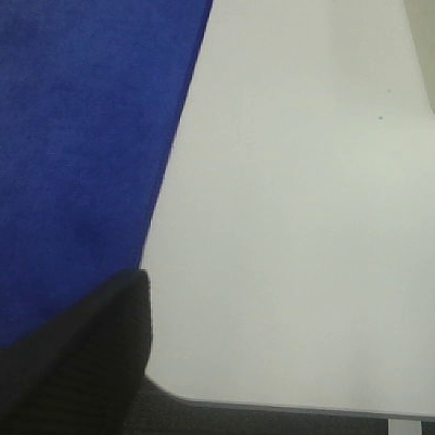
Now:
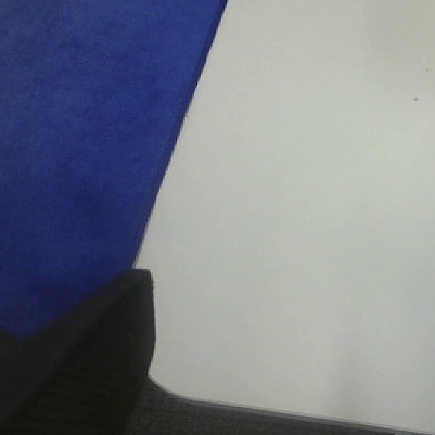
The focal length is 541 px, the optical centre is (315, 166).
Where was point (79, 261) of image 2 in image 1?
[84, 286]
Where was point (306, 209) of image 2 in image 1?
[287, 224]
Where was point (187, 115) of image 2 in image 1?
[173, 146]
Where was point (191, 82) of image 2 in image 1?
[175, 116]
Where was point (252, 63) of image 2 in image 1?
[229, 94]
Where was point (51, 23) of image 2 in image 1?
[41, 68]
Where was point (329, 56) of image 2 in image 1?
[299, 84]
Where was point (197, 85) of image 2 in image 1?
[181, 117]
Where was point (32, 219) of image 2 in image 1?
[37, 250]
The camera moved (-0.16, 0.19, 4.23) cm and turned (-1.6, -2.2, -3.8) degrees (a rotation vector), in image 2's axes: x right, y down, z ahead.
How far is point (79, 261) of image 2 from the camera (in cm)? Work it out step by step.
In image 1: (84, 286)
Lens distortion: small
With the camera's turn undone = (84, 286) rotated by (1.6, 2.2, 3.8) degrees = (103, 254)
Shift in x = 103 − 79 = 24 px
Pixels from centre = 103 − 315 = -212 px
Depth = (focal length × move right − pixels from centre × move ahead) / shift = (541 × (-0.16) − (-212) × 4.23) / 24 = (-86.56 − (-896.76)) / 24 = 810.2 / 24 = 33.8 cm
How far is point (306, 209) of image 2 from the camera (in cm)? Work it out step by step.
In image 1: (287, 224)
Lens distortion: small
With the camera's turn undone = (287, 224) rotated by (1.6, 2.2, 3.8) degrees = (305, 207)
Shift in y = 207 − 209 = -2 px, too small to triangulate
Estimated depth ≈ 36.8 cm
